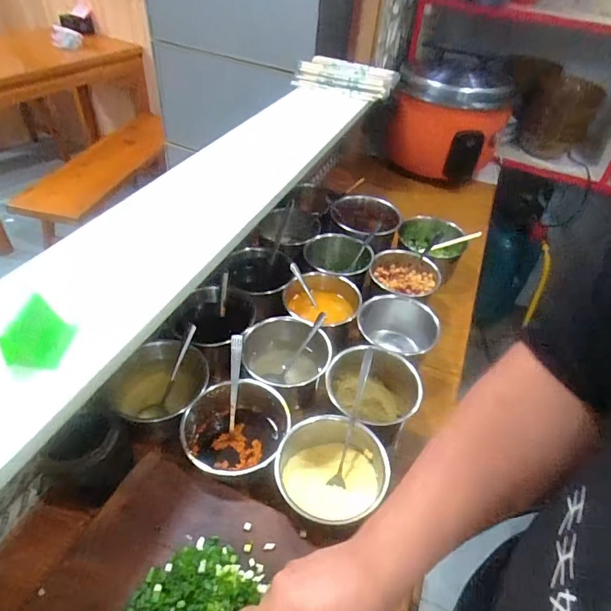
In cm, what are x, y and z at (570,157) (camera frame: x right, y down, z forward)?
(87.4, -48.7, 140.4)

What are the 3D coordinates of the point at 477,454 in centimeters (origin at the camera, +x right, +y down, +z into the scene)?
(13.8, 11.9, 34.7)

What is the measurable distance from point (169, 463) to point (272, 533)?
6.15 inches

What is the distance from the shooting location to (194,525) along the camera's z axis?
50.2 cm

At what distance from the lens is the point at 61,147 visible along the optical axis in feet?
8.016

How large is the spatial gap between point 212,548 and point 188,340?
27.2 cm

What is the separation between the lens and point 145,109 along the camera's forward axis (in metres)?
2.373

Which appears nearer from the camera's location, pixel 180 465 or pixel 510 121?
pixel 180 465

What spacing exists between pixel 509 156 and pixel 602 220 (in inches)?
17.30

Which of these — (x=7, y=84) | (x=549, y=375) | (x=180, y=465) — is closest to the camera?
(x=549, y=375)

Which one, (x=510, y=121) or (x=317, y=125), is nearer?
(x=317, y=125)

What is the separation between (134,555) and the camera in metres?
0.473

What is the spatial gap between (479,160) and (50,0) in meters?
2.078

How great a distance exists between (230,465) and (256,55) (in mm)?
1998

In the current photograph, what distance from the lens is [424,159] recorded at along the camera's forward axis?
1221 mm

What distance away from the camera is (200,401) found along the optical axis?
593 millimetres

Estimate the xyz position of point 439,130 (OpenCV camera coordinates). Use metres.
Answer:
(0.347, -0.451, 1.111)

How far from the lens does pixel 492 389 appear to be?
0.349 m

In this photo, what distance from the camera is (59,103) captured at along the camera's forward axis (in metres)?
2.157

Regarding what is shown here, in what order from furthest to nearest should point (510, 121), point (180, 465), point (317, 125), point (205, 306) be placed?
point (510, 121) → point (317, 125) → point (205, 306) → point (180, 465)

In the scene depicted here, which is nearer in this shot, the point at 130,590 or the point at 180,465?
the point at 130,590

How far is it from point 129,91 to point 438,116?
70.58 inches

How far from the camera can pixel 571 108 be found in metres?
1.322
